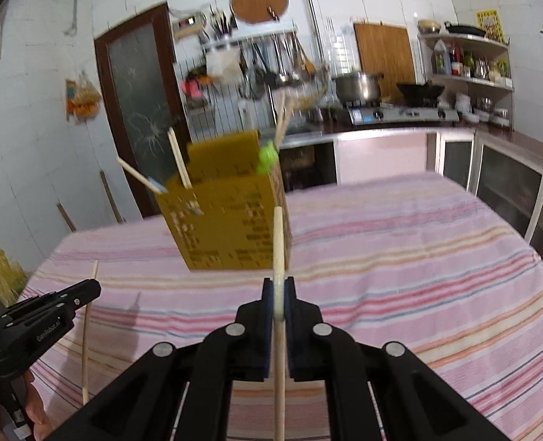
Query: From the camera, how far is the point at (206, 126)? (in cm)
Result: 143.9 centimetres
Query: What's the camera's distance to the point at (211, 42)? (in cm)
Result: 109.6 centimetres
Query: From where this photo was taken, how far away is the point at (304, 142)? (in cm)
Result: 95.2 centimetres
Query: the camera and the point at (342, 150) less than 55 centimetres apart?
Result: nope
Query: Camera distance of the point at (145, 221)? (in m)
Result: 0.499 metres
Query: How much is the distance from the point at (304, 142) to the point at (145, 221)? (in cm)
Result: 71.0 centimetres
